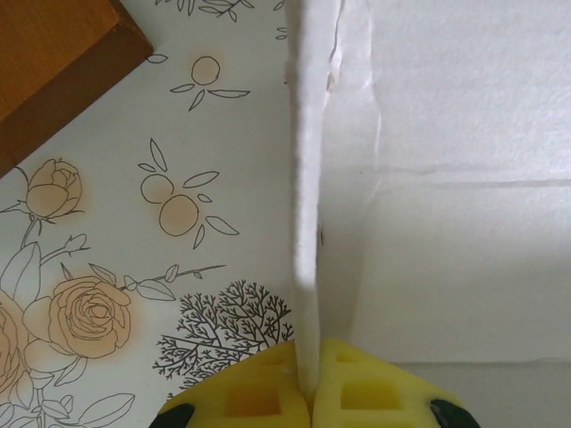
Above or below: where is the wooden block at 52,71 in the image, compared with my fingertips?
above

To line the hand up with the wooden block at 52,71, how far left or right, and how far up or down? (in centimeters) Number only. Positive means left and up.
(+6, +7)

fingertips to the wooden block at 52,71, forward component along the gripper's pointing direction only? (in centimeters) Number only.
3

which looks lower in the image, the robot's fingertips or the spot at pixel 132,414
the spot at pixel 132,414

